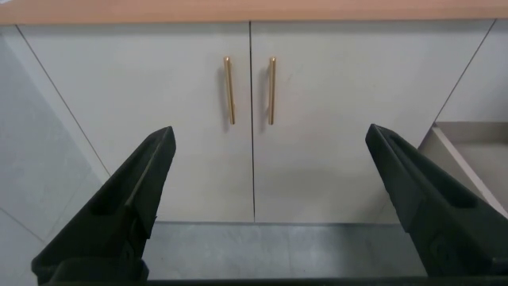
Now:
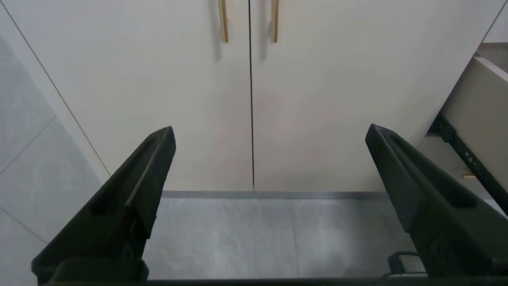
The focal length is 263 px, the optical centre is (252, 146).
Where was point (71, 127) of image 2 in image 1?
[101, 176]
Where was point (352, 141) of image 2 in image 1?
[337, 186]
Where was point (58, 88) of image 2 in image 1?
[94, 149]
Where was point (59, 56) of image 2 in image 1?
[98, 129]
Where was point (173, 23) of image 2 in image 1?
[191, 108]
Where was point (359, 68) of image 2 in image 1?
[340, 137]
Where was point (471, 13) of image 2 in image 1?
[426, 103]
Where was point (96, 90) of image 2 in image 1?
[125, 151]
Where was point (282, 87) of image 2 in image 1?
[277, 149]
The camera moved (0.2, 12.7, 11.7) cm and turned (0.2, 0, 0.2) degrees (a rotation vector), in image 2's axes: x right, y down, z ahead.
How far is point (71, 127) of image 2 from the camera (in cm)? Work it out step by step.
Match in image 1: (101, 176)
Lens distortion: small
With the camera's turn undone = (101, 176) rotated by (-0.2, 0, -0.2) degrees = (101, 177)
Disparity in y = 177 - 127 = 50 px
Pixels from centre = 177 - 146 = 31 px
Depth = (focal length · move down - pixels from centre · move ahead) / disparity = (263 · 12.7 - 31 · 11.7) / 50 = (3340.1 - 362.7) / 50 = 2977.4 / 50 = 59.5 cm
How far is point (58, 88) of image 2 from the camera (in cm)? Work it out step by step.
Match in image 1: (94, 149)
Lens distortion: small
With the camera's turn undone = (94, 149) rotated by (-0.2, 0, -0.2) degrees = (94, 150)
Disparity in y = 150 - 88 = 62 px
Pixels from centre = 150 - 146 = 4 px
Depth = (focal length · move down - pixels from centre · move ahead) / disparity = (263 · 12.7 - 4 · 11.7) / 62 = (3340.1 - 46.8) / 62 = 3293.3 / 62 = 53.1 cm
